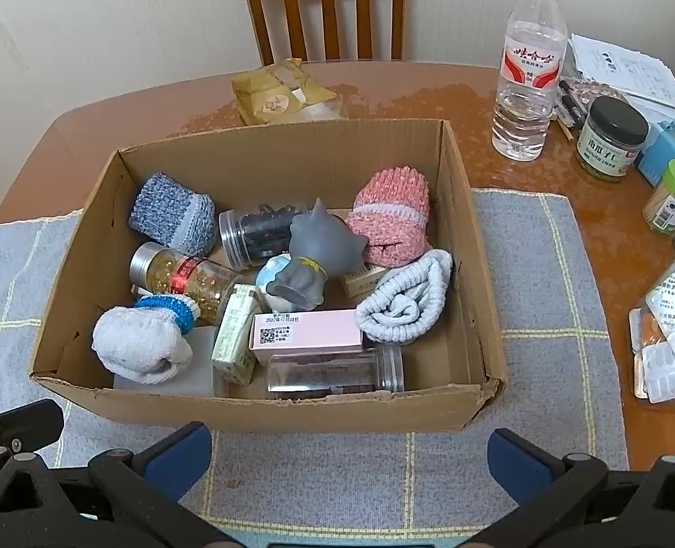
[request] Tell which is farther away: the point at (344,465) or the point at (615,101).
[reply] The point at (615,101).
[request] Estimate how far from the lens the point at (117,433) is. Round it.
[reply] 30 cm.
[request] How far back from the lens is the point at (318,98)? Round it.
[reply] 43 cm.
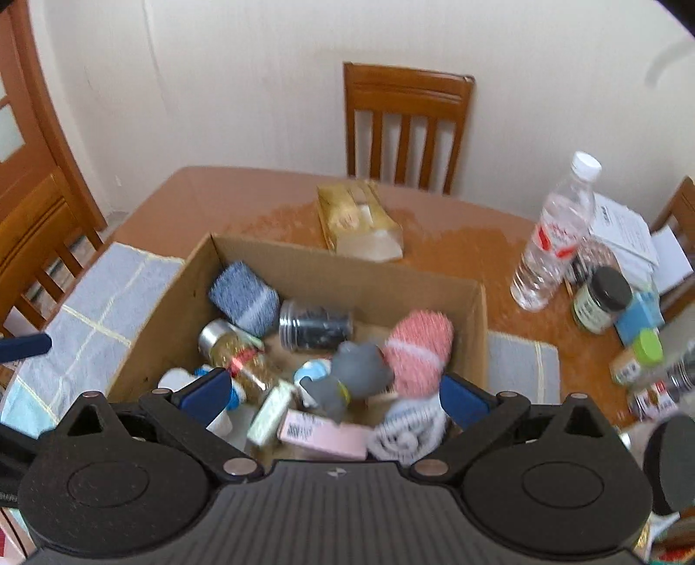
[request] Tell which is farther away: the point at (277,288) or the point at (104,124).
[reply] The point at (104,124).
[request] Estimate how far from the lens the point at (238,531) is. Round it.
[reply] 4 cm.
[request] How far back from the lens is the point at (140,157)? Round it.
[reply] 131 cm.
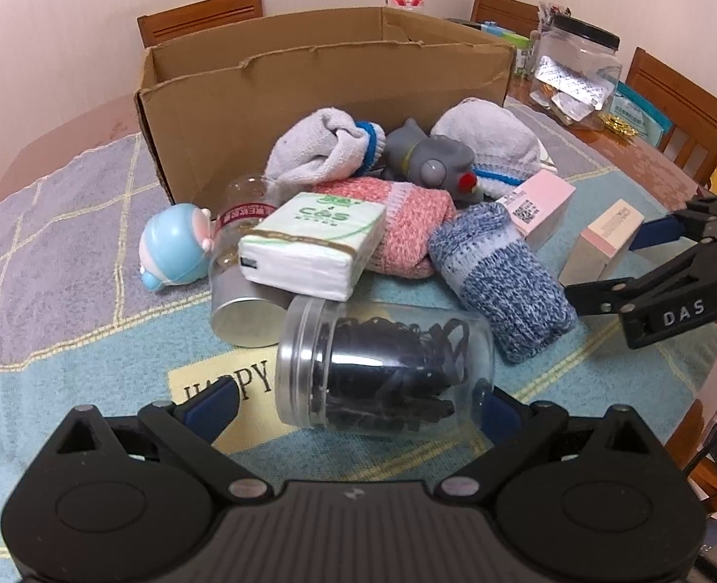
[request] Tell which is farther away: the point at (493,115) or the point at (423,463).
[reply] The point at (493,115).
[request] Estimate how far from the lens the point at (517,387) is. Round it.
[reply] 16 cm.
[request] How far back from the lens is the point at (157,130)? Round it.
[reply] 17 cm.
